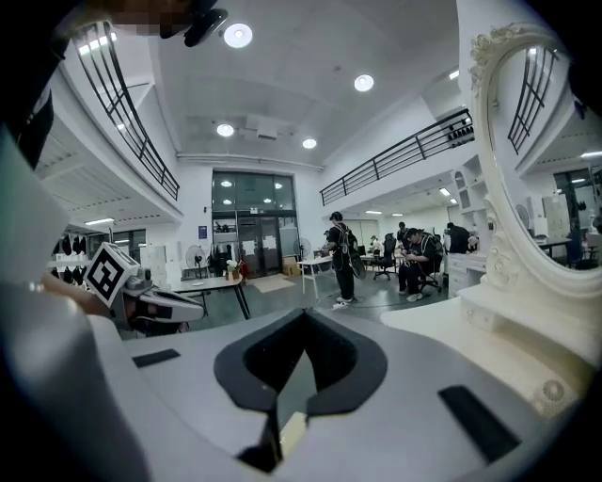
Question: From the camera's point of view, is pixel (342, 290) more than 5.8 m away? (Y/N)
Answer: N

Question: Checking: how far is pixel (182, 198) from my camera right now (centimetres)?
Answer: That's 390.1 cm.

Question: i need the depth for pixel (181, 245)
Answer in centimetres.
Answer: Roughly 381.0 cm.

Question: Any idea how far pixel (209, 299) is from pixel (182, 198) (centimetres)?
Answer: 354.4 cm or so.

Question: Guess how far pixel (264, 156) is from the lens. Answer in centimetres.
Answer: Around 517.7 cm.

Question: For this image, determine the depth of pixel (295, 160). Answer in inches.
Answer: Around 229.6 in.

